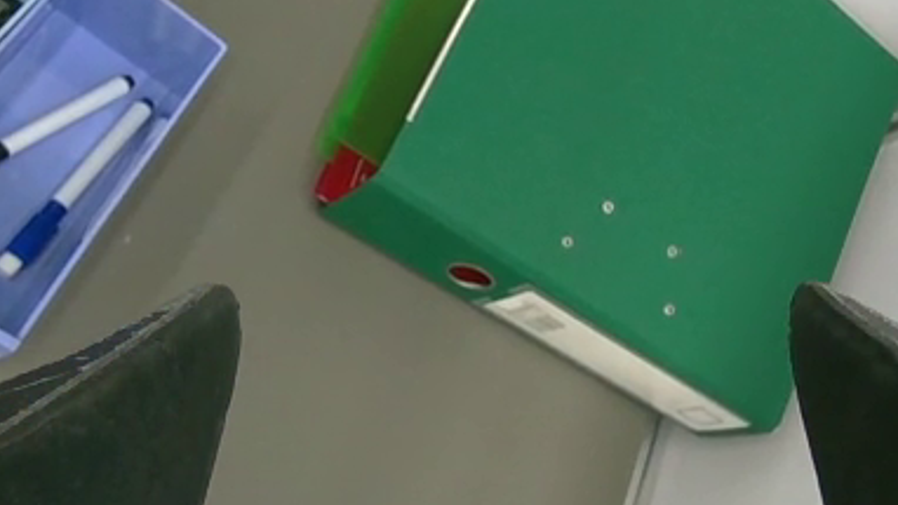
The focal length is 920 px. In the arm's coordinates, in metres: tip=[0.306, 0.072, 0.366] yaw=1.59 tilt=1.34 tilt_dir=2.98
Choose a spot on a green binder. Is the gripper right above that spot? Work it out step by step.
Green binder: at (654, 123)
Going straight down, the gripper lands at: (37, 470)
Offset right in the image ≈ 0.275 m
Offset up in the image ≈ 0.210 m
Image right, in the arm's axes = (cos(yaw), sin(yaw)) = (cos(1.59), sin(1.59)) = (-0.019, 1.000)
Image up, in the arm's axes = (-sin(yaw), cos(yaw)) = (-1.000, -0.019)
Move = offset right * image right + offset up * image up = 0.275 * (-0.019, 1.000) + 0.210 * (-1.000, -0.019) = (-0.215, 0.271) m
New position = tip + move = (0.306, 0.072) + (-0.215, 0.271) = (0.091, 0.343) m
Length of the move = sqrt((-0.215)^2 + 0.271^2) = 0.346 m
Lined up (within 0.02 m)? 0.346 >= 0.02, so no
